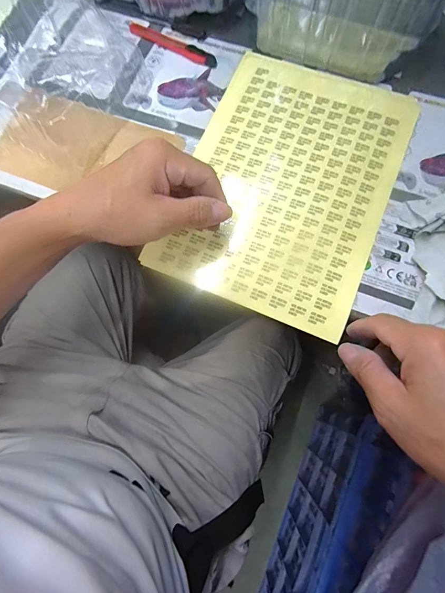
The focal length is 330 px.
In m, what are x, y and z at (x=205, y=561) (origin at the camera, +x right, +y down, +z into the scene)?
(-0.019, 0.302, 0.371)

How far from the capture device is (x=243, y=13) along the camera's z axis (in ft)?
1.358

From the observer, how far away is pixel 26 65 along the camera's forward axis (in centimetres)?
39.2

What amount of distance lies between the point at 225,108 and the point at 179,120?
0.178ft

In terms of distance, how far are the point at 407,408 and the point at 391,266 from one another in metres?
0.164

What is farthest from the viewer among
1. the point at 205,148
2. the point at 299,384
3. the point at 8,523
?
the point at 299,384

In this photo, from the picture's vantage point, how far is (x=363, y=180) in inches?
13.67

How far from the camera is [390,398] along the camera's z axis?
0.221 metres

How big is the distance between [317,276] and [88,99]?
0.339 meters

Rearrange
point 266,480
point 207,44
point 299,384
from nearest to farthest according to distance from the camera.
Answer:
1. point 207,44
2. point 266,480
3. point 299,384

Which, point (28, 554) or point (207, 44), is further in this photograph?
point (207, 44)

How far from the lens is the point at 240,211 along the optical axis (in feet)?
1.115

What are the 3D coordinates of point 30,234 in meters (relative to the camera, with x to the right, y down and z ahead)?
(-0.151, -0.049, 0.255)

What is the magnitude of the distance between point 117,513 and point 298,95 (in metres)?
0.473

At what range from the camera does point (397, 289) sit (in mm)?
321

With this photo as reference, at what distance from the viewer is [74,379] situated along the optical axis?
0.447 meters

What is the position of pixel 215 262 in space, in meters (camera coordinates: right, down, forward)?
(-0.007, -0.034, 0.329)

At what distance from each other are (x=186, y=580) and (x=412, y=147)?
52.3cm

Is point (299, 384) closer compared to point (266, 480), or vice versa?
point (266, 480)

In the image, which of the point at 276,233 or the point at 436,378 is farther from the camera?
the point at 276,233

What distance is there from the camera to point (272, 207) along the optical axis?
0.342 meters

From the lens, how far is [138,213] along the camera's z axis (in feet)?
0.819

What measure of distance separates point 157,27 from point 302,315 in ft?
1.349
